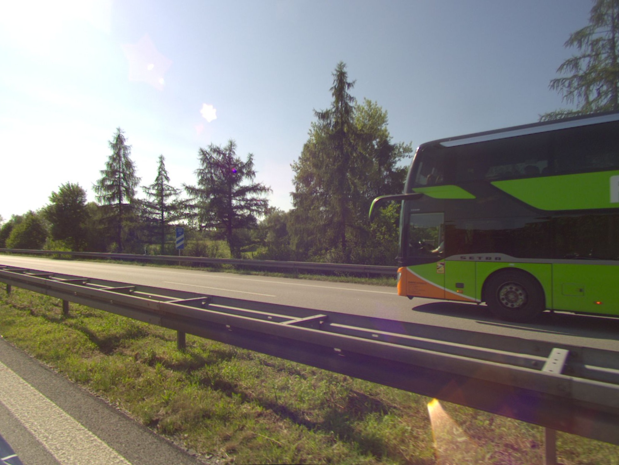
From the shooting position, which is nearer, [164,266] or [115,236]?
[164,266]

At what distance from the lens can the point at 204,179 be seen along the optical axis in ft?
87.3

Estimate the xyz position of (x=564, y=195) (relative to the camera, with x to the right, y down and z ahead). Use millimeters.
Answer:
(4795, -679, 7634)

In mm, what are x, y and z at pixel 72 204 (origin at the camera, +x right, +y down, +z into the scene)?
(-26887, -3108, 42182)

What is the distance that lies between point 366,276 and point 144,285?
35.9 ft

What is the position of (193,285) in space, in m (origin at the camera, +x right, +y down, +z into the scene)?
(-4.18, 1.86, 13.64)

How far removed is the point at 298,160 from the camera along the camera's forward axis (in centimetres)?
4533

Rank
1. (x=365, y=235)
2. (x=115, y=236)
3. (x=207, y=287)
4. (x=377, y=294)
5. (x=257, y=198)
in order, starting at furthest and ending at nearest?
(x=115, y=236)
(x=257, y=198)
(x=365, y=235)
(x=207, y=287)
(x=377, y=294)

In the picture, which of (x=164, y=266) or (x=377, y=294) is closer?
(x=377, y=294)

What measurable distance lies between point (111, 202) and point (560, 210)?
125ft

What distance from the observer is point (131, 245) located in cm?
3561

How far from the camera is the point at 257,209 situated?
26.8 m

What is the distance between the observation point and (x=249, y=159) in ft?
95.4

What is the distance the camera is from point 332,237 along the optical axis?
2044 centimetres

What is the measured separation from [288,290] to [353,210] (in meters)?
9.82

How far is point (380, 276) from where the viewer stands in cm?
1952

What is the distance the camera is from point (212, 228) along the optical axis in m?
26.9

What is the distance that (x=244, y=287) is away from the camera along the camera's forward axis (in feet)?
44.9

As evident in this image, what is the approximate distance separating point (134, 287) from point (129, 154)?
30317mm

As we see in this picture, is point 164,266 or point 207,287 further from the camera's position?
point 164,266

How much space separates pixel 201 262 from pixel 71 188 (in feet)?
90.3

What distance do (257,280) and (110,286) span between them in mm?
6124

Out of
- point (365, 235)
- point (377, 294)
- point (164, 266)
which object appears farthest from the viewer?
point (164, 266)
